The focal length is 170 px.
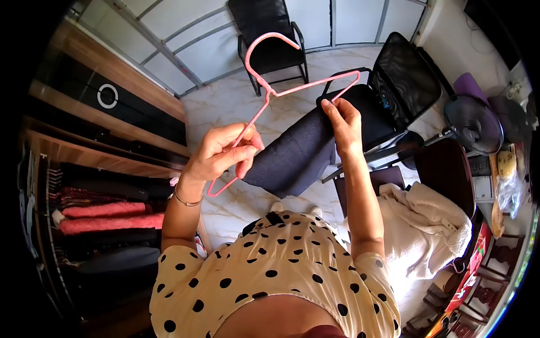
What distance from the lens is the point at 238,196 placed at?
1.526 meters

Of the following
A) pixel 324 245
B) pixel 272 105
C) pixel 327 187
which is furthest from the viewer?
pixel 272 105

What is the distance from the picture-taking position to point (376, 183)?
866mm

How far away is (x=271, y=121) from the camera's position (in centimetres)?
160.2

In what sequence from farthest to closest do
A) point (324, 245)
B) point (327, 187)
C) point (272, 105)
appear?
point (272, 105) > point (327, 187) > point (324, 245)

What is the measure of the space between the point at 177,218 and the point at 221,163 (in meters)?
0.165

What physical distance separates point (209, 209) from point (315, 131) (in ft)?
5.024

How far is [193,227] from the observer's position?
12.48 inches

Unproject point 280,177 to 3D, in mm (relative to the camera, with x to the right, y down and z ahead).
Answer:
(-2, 16, 408)

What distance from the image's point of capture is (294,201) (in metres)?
1.376

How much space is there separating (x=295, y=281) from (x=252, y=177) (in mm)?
213

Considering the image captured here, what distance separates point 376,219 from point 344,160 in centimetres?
15.0

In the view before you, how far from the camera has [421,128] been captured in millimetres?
1329

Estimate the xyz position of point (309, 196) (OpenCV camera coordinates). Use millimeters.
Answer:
(233, 212, 1388)

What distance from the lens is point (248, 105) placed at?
166.5 centimetres

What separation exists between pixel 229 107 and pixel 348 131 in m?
1.669

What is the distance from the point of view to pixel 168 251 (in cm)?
25.2

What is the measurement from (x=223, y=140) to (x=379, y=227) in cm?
36.2

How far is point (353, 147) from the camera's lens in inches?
11.72

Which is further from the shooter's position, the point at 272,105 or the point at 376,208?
the point at 272,105

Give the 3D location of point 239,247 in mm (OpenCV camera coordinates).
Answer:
(-78, 145, 295)

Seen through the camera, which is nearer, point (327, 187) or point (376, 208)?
point (376, 208)
